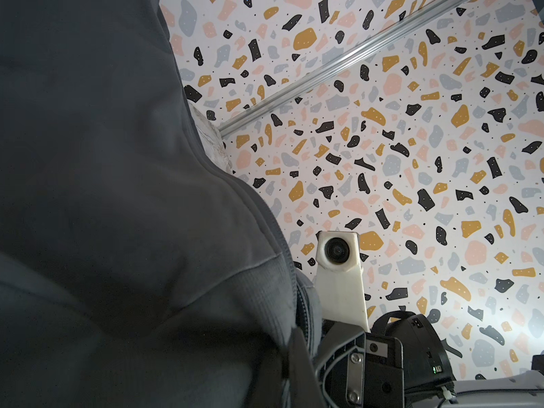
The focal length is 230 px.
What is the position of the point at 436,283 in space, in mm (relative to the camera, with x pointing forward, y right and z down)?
(589, 445, 201)

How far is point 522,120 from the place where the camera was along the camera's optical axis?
1.980ft

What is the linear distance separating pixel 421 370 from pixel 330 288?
118 mm

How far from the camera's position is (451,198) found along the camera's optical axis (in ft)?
2.020

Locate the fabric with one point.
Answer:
(102, 211)

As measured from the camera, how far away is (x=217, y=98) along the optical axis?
66.9cm

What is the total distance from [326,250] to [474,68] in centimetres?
79.2

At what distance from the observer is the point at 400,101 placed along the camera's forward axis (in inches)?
26.60

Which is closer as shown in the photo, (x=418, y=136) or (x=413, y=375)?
(x=413, y=375)

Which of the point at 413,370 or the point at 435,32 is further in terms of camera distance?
the point at 435,32

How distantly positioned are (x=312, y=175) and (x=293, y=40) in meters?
0.333

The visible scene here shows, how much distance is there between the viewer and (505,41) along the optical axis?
629 millimetres

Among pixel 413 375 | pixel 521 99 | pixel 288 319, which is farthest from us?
pixel 521 99

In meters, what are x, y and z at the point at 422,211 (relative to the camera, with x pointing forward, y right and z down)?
(0.627, 0.426, 0.021)

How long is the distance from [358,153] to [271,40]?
1.195ft

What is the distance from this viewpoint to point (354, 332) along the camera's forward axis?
6.22 inches

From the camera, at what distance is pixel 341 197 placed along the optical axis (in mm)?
679

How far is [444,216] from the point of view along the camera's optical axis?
613 mm
